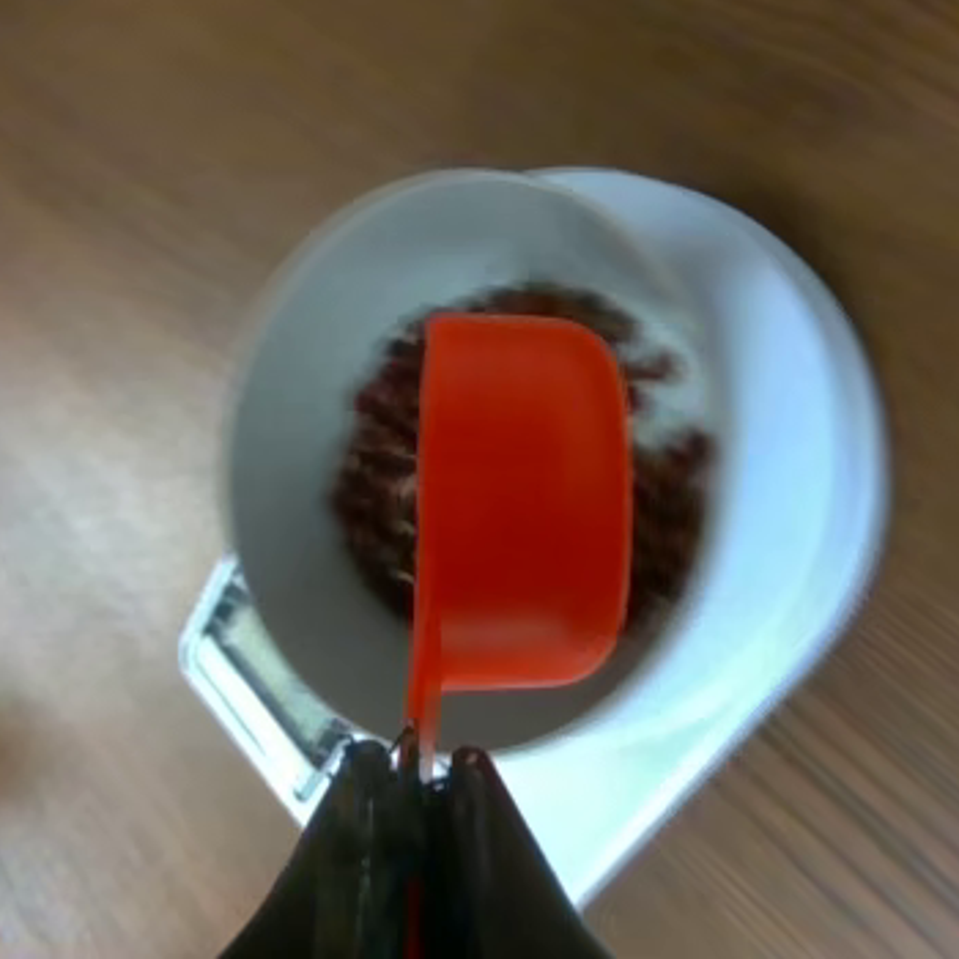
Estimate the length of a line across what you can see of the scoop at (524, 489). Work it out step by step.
Actual size ~ 4.7 cm
Endpoints: (516, 687), (532, 317)
Size in the image = sqrt((532 - 516)**2 + (687 - 317)**2) = 370 px
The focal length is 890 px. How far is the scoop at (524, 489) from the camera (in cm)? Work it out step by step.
Depth = focal length * actual size / size in the image = 890 * 4.7 / 370 = 11.3 cm
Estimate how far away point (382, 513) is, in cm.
22.7
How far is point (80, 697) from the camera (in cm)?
37.0
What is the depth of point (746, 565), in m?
0.195
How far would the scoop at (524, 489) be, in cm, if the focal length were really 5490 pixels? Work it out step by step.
Depth = focal length * actual size / size in the image = 5490 * 4.7 / 370 = 69.7 cm
